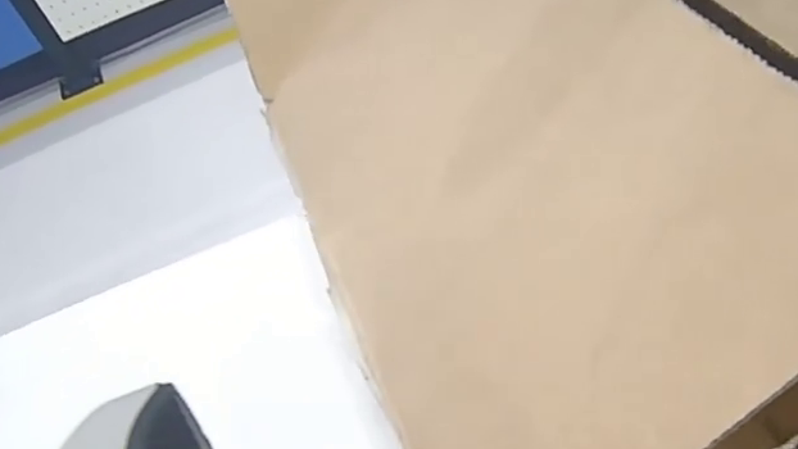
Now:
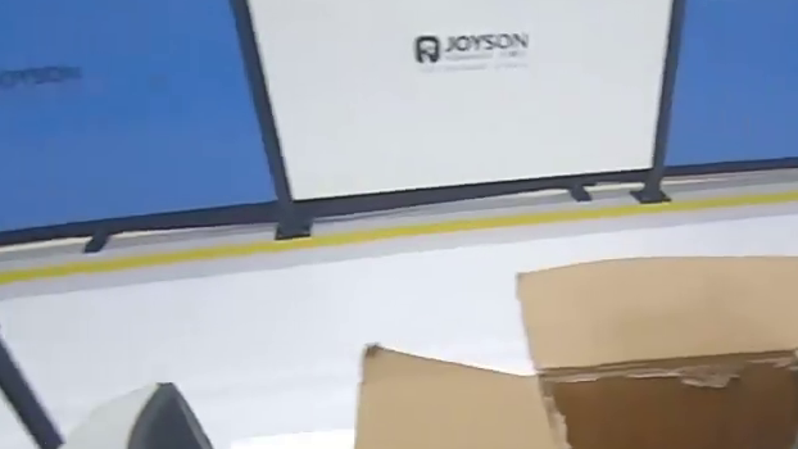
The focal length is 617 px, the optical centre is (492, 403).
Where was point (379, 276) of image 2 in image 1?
[202, 106]
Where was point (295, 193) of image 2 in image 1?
[62, 33]
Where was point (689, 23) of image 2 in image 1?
out of view
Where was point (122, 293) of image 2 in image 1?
out of view
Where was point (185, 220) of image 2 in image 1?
out of view
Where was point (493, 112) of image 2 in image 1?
out of view
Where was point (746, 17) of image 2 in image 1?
out of view
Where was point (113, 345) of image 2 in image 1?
out of view
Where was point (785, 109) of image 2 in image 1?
out of view
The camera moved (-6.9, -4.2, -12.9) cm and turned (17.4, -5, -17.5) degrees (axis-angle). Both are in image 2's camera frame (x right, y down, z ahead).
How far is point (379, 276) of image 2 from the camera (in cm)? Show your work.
Match in image 1: (202, 106)
Lens distortion: too large to triangulate
Depth by eye: about 207.1 cm
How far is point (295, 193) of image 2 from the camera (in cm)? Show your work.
Match in image 1: (62, 33)
Lens distortion: too large to triangulate
Depth by eye: about 228.7 cm
